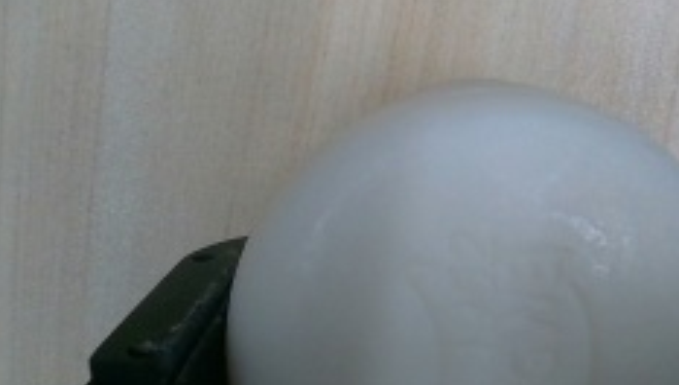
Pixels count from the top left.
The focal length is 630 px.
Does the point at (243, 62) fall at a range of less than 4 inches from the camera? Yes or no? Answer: no
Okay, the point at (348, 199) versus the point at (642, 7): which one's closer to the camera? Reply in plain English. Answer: I'd say the point at (348, 199).
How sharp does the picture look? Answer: The picture looks soft and somewhat blurry, with little fine detail.
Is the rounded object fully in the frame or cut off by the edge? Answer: It is cut off by the edges of the frame.
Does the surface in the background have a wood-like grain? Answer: Yes, it does.
